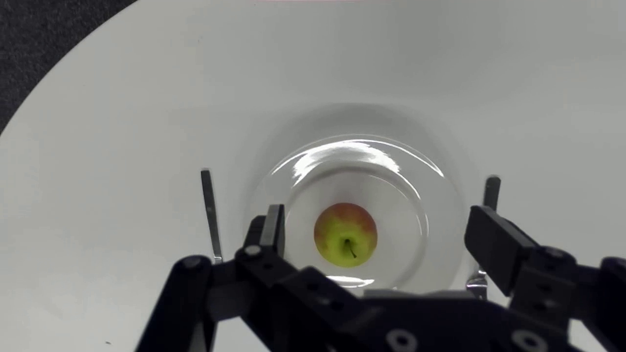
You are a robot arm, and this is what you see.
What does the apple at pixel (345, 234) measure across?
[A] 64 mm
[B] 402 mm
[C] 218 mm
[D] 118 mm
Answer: A
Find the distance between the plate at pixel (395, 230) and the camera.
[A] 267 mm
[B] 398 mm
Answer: B
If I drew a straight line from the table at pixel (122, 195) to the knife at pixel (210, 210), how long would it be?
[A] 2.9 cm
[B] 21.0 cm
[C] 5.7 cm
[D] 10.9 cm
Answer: D
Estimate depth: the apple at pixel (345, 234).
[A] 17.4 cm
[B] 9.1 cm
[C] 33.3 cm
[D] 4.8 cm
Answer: C
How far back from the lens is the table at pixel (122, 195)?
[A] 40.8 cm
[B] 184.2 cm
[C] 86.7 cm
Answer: A
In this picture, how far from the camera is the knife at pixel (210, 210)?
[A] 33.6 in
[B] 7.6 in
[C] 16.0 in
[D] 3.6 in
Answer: C
